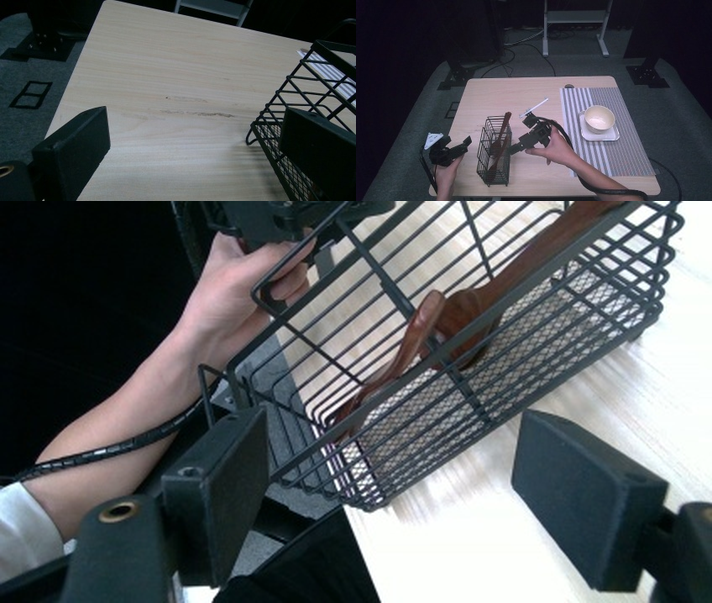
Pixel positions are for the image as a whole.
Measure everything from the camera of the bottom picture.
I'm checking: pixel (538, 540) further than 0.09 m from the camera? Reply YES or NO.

YES

